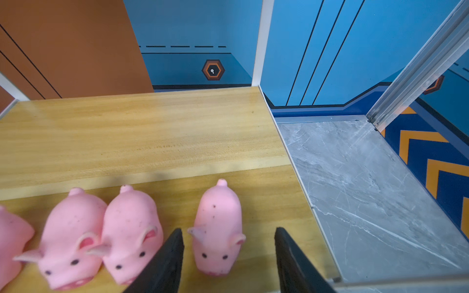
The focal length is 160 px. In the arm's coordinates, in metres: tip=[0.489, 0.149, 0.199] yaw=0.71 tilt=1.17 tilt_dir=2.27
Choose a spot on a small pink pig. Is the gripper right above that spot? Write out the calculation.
Small pink pig: pixel (215, 231)
Going straight down, the gripper lands at: (230, 236)
Offset right in the picture ≈ -0.009 m
Offset up in the picture ≈ 0.002 m
Picture right, in the arm's axes = (cos(yaw), sin(yaw)) = (cos(0.71), sin(0.71)) = (0.758, 0.652)
Picture up, in the arm's axes = (-sin(yaw), cos(yaw)) = (-0.652, 0.758)
Move = offset right × picture right + offset up × picture up = -0.009 × (0.758, 0.652) + 0.002 × (-0.652, 0.758) = (-0.008, -0.004) m
Target = tip + move = (0.489, 0.149) + (-0.008, -0.004) = (0.481, 0.145) m
Length of the move = √((-0.008)² + (-0.004)²) = 0.009 m
Lined up (within 0.02 m)? 0.009 < 0.02, so yes
